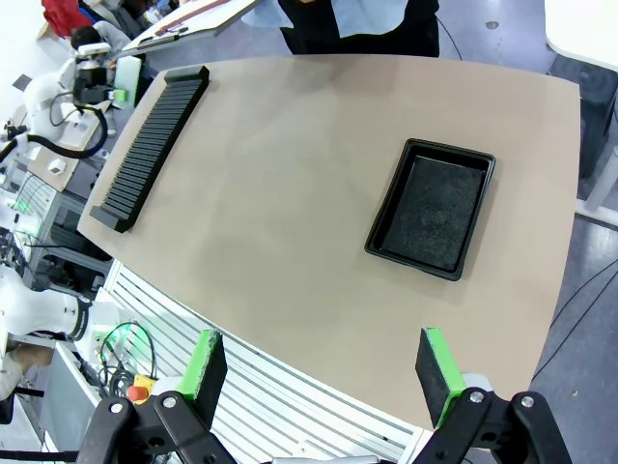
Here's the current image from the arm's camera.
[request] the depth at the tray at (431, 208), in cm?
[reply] 47.5 cm
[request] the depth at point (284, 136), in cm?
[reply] 65.6 cm
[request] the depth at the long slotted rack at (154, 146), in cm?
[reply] 82.3 cm
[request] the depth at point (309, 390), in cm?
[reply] 62.0 cm
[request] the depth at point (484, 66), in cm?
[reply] 51.7 cm
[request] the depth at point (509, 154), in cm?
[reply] 45.5 cm
